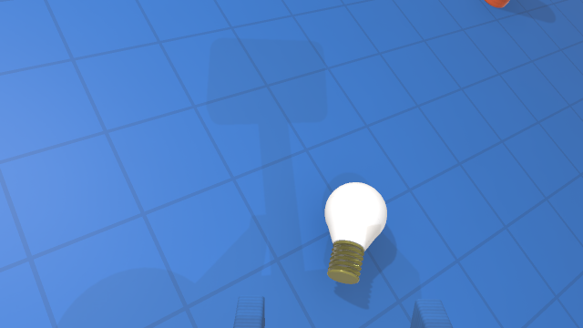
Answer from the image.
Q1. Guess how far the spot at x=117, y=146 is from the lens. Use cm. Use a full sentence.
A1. Relative to the camera, the spot at x=117, y=146 sits at a depth of 22.3 cm.

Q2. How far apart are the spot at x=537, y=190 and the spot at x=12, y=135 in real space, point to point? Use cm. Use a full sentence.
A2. The actual distance between the spot at x=537, y=190 and the spot at x=12, y=135 is close to 33.7 cm.

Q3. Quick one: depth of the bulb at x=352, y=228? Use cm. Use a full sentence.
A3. Measured from the camera, the bulb at x=352, y=228 is 21.2 cm away.

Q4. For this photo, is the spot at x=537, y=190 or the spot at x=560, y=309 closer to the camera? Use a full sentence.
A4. Between the spot at x=537, y=190 and the spot at x=560, y=309, the one more in the foreground is the spot at x=560, y=309.

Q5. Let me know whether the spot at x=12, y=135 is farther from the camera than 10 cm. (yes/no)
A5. yes

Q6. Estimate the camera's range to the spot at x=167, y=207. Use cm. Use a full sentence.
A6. The distance from the camera to the spot at x=167, y=207 comes out to 21.6 cm.

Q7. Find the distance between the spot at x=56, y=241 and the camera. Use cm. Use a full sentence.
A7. The spot at x=56, y=241 is at a depth of 19.3 cm.

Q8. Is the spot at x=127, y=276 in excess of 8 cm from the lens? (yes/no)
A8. yes

